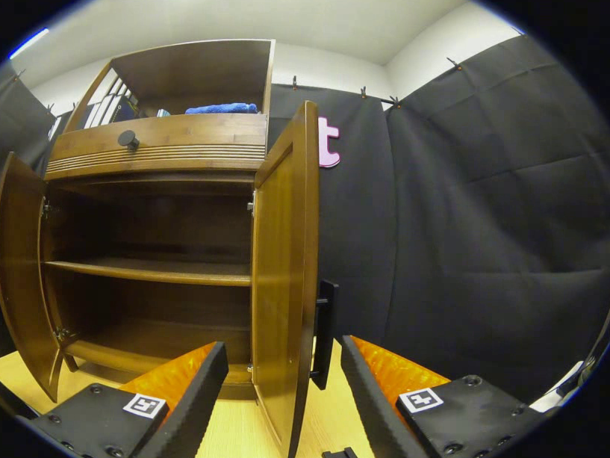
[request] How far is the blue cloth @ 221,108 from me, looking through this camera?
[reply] I'd say 475 millimeters.
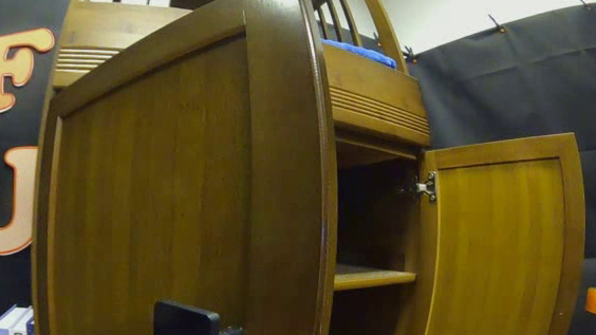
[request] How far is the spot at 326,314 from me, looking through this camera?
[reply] I'd say 128 millimeters.
